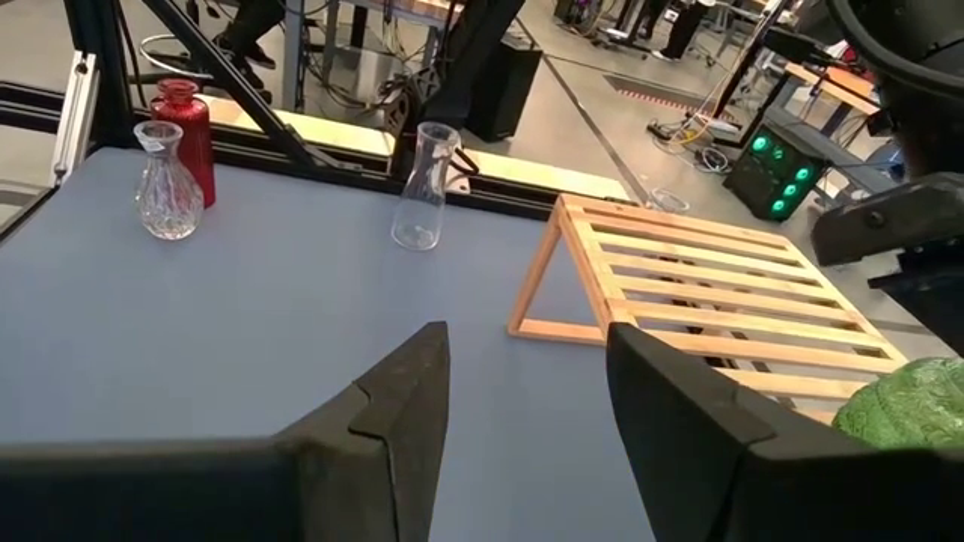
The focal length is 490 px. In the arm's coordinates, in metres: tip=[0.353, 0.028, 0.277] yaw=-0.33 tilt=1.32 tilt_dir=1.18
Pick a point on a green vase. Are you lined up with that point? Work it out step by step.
Green vase: at (901, 413)
Where the gripper would land if lowered vertically: below the image
Offset right in the image ≈ 0.209 m
Offset up in the image ≈ 0.071 m
Image right, in the arm's axes = (cos(yaw), sin(yaw)) = (cos(-0.33), sin(-0.33)) = (0.946, -0.324)
Image up, in the arm's axes = (-sin(yaw), cos(yaw)) = (0.324, 0.946)
Move = offset right · image right + offset up · image up = 0.209 · (0.946, -0.324) + 0.071 · (0.324, 0.946) = (0.221, -0.001) m
Goal = tip + move = (0.353, 0.028) + (0.221, -0.001) = (0.574, 0.027) m
Length of the move = √(0.221² + (-0.001)²) = 0.221 m
Lined up (within 0.02 m)? 0.221 ≥ 0.02, so no
